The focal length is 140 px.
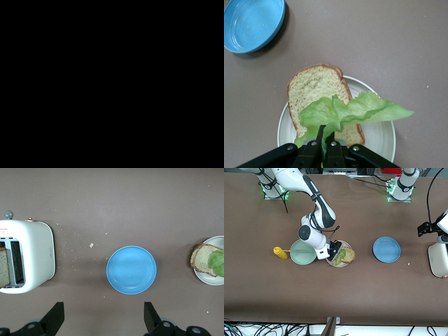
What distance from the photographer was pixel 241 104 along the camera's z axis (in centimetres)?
31.3

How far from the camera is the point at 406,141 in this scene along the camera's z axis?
21.1 centimetres

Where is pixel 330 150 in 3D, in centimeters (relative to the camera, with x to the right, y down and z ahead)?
(-0.5, 5.3, 10.8)

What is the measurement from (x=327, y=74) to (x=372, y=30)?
0.134 m

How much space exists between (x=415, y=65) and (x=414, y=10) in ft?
0.366

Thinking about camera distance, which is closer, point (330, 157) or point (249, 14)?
point (330, 157)

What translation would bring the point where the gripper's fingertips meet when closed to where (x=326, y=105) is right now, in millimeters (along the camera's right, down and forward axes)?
(-2, -34, 2)

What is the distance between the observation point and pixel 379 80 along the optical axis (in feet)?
0.795

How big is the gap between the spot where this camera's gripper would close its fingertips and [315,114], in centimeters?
2.9

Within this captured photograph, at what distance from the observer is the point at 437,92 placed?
0.214 m

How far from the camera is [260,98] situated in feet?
0.993

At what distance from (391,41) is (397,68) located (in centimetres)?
5.3

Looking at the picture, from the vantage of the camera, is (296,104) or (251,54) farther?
(251,54)

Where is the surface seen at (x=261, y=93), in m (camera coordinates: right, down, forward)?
(-0.171, 0.021, 0.305)

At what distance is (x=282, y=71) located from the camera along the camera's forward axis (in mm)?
303

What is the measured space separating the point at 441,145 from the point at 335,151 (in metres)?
0.184

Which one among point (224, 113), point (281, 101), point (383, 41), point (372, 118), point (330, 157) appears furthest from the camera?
point (224, 113)

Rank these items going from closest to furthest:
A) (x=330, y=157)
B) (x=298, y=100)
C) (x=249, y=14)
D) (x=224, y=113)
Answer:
(x=330, y=157)
(x=298, y=100)
(x=224, y=113)
(x=249, y=14)

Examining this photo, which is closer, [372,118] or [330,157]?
[330,157]

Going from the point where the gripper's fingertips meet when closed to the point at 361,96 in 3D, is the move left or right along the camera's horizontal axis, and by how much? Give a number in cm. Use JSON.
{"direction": "right", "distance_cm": 4.1}

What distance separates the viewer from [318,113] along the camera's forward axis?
164mm

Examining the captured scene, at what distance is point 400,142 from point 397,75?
0.110 metres

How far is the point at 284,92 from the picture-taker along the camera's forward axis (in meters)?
0.289

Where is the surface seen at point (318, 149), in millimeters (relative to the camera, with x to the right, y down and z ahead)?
(-15, 53, 110)

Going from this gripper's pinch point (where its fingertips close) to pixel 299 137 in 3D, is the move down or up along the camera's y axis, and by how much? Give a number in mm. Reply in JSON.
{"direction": "down", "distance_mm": 28}

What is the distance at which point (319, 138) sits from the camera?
0.421 ft

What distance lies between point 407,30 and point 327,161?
0.259 metres
